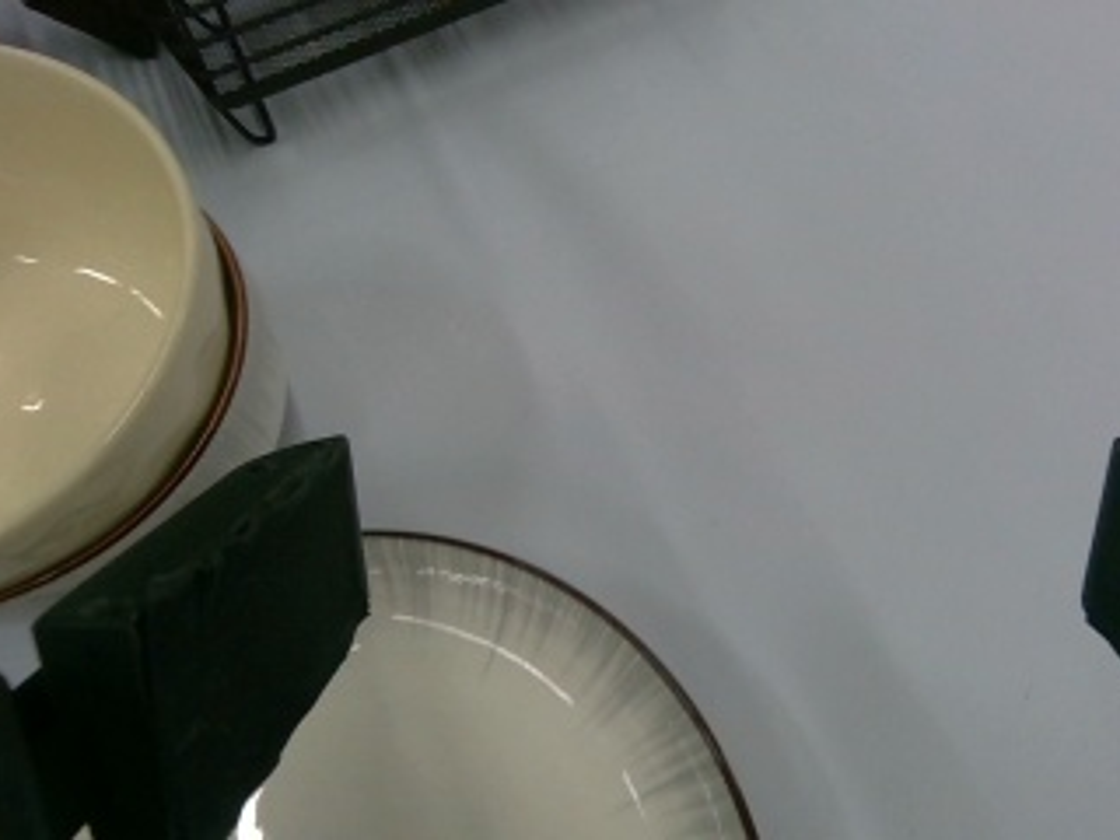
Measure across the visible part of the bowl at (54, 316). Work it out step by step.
True span ~ 10.4 cm
Edges: (80, 71), (80, 565)
Span in the image = 565 - 71 = 494 px
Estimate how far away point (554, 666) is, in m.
0.18
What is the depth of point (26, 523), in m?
0.13
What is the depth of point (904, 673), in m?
0.21
